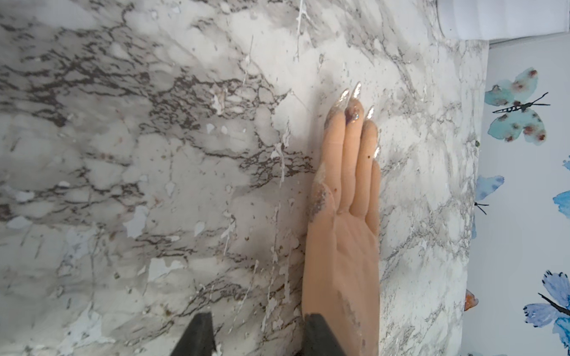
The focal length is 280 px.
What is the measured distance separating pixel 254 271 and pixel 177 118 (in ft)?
0.317

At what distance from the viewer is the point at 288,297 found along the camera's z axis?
0.656 ft

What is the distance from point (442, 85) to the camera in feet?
1.398

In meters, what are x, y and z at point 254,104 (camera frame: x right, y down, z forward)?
(-0.018, -0.040, 0.162)

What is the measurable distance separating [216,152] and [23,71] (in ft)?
0.269

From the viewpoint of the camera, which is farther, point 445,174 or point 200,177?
point 445,174

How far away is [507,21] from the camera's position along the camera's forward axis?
0.359 m

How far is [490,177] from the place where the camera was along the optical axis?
67.3cm

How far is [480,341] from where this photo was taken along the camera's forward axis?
68.8cm

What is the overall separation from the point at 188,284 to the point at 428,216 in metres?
0.369

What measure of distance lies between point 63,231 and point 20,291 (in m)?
0.021

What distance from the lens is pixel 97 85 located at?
101 mm

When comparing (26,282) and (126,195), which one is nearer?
(26,282)

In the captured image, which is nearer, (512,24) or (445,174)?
(512,24)

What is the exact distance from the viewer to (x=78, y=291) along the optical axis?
0.337ft

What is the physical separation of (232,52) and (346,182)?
10.8cm

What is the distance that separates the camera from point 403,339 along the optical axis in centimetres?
38.1

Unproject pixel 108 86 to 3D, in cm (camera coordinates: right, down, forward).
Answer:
(-7.0, -3.4, 10.3)

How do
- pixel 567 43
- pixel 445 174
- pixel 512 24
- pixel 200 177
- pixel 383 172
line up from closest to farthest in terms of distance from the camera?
pixel 200 177, pixel 383 172, pixel 512 24, pixel 445 174, pixel 567 43

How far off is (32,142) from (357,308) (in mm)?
187

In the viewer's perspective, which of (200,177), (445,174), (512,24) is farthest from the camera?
(445,174)

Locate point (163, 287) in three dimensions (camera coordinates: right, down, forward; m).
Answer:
(-0.057, 0.048, 0.129)

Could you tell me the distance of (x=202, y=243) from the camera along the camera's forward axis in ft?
0.470
